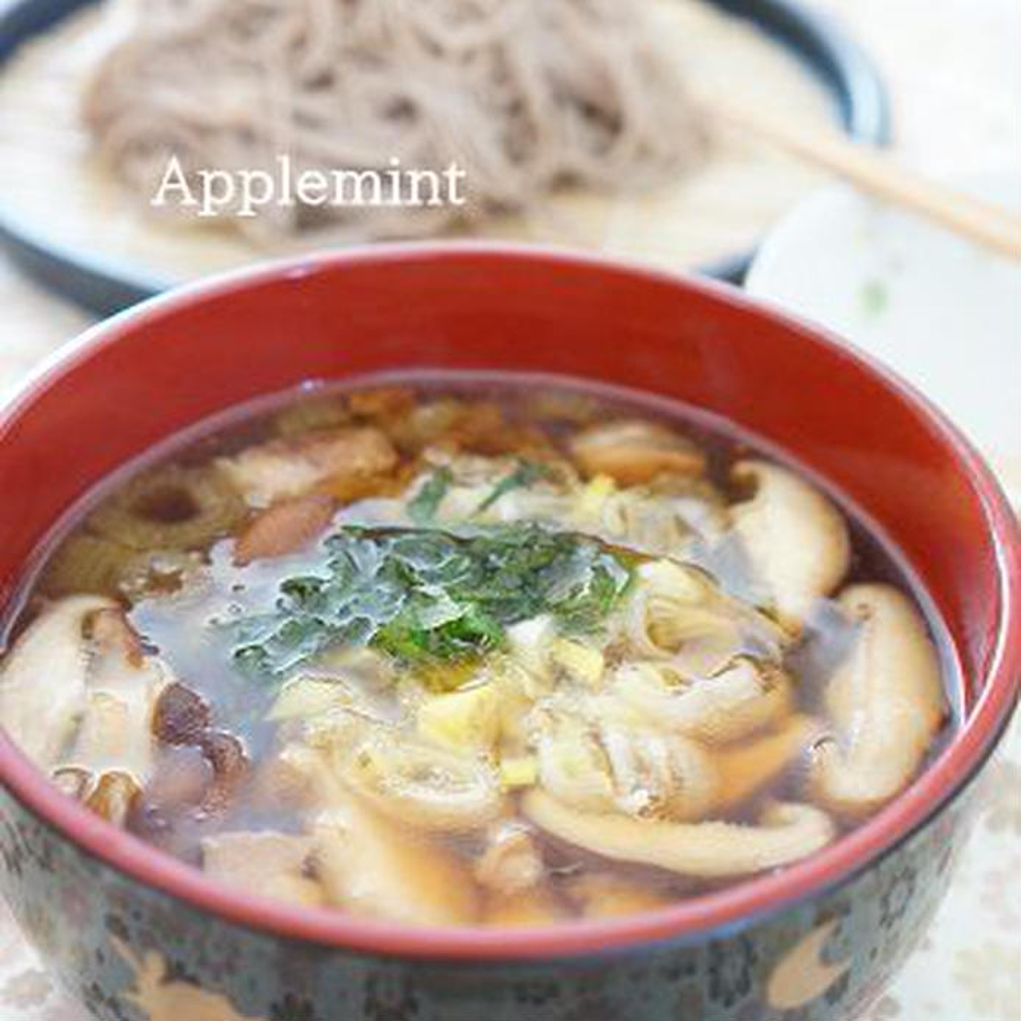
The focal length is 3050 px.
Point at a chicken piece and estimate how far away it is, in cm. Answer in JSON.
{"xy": [311, 465], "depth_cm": 41.1}
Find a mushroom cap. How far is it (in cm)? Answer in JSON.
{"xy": [689, 837], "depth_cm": 34.8}
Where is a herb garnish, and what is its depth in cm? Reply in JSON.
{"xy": [433, 595], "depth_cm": 38.2}
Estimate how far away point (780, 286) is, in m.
0.487
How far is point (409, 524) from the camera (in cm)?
40.0
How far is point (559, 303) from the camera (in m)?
0.417
